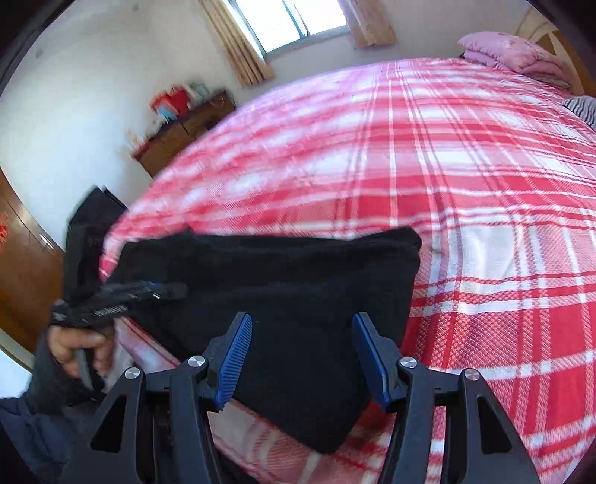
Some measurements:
- the point at (491, 209) camera range (centimetres): 13.5
- closer: the point at (178, 91) or the point at (112, 216): point at (112, 216)
- the point at (158, 238) depth (from camera) (centimetres): 36.7
